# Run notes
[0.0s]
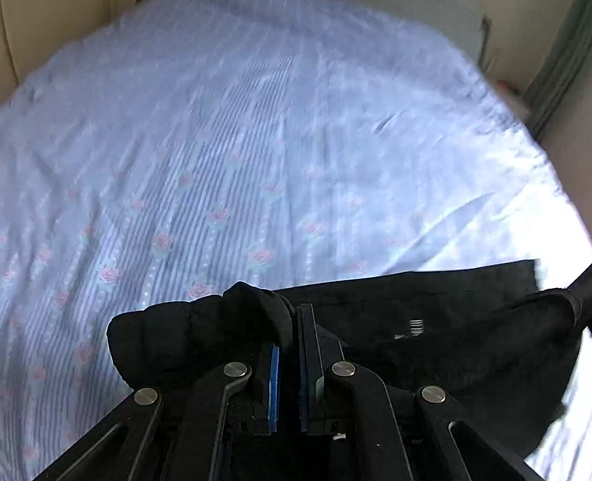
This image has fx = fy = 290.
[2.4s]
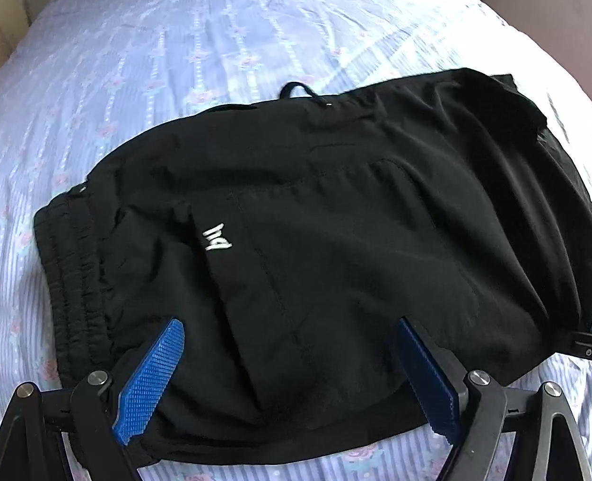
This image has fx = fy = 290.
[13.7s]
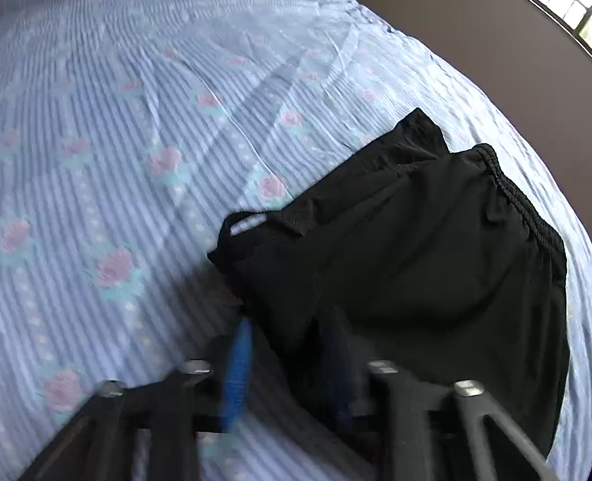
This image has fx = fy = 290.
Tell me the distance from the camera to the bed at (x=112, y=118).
16.0 centimeters

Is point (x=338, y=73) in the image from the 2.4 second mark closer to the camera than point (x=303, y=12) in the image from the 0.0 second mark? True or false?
True

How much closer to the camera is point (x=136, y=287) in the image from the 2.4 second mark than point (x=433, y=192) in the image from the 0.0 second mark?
25.1 centimeters

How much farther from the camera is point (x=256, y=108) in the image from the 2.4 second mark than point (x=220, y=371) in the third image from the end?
13.4 centimeters

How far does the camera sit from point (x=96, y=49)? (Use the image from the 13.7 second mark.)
19.2 centimeters

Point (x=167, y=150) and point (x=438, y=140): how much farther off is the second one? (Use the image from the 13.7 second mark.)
7.1 centimeters

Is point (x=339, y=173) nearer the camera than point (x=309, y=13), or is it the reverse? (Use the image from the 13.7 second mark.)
Point (x=339, y=173)

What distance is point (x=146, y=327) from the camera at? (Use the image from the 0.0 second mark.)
14.0 centimeters

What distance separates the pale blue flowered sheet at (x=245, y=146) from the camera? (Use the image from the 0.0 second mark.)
37.0 centimeters

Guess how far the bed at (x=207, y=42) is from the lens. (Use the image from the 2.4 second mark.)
28.7 centimeters

